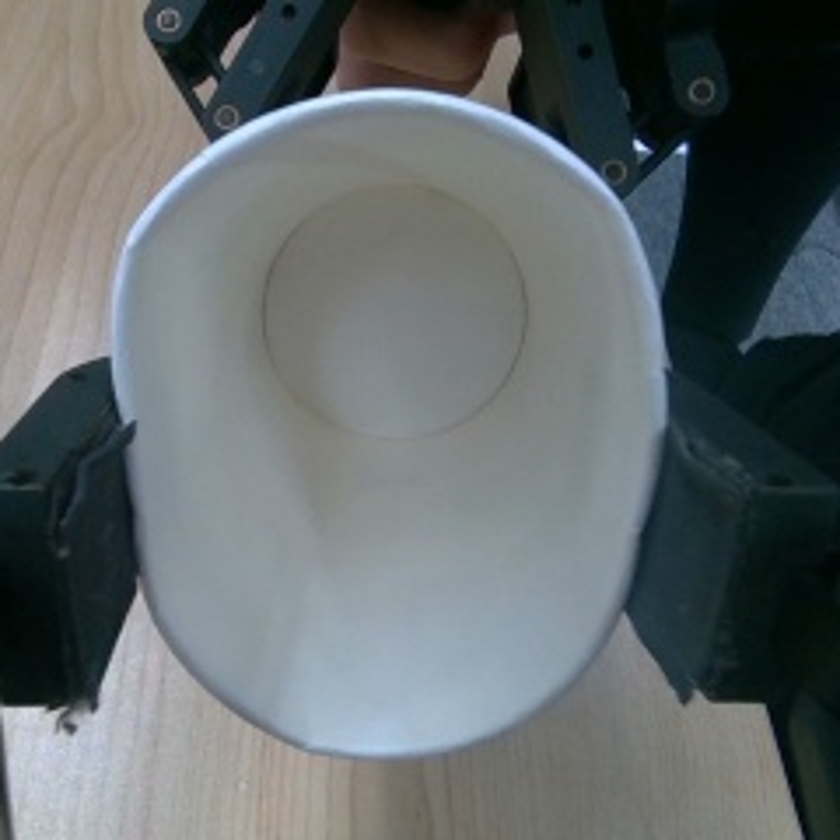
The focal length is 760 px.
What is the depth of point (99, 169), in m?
0.299
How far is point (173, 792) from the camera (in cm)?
18.3
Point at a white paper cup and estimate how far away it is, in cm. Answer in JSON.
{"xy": [386, 344], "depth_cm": 13.3}
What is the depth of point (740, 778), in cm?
18.8
